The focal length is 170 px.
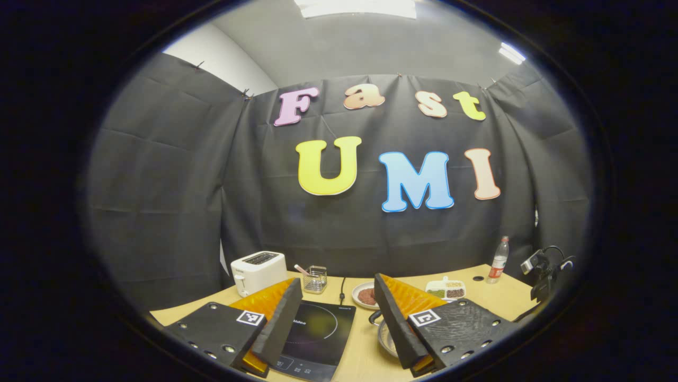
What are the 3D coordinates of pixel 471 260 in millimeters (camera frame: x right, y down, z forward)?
(715, 406, 627)

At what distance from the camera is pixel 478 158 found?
27.47 inches

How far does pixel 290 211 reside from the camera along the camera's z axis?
0.862 metres

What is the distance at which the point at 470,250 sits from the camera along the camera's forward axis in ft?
2.109

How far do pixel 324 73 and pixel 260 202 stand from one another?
2.563 metres

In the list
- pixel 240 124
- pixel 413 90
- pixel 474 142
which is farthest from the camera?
pixel 240 124

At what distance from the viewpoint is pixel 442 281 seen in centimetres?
53.3

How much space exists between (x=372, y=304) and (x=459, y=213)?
2.097ft

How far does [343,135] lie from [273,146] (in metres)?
0.437

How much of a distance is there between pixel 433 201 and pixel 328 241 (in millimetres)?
570

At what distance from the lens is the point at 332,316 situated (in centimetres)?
35.2

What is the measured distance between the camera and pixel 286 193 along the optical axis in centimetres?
87.7

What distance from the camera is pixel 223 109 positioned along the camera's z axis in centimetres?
95.7

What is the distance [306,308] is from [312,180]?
0.665 m

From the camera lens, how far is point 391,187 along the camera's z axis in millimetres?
794

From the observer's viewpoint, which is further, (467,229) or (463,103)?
(463,103)

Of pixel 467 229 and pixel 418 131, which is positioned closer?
pixel 467 229

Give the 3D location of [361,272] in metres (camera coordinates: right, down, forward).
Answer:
(0.117, 0.451, 0.763)

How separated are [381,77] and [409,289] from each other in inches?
55.25

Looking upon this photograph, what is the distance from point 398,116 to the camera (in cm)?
84.2

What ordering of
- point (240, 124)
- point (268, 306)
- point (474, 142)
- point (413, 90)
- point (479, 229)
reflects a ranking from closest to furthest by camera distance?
1. point (268, 306)
2. point (479, 229)
3. point (474, 142)
4. point (413, 90)
5. point (240, 124)

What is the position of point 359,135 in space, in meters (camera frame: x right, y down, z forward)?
(0.118, -0.364, 0.865)
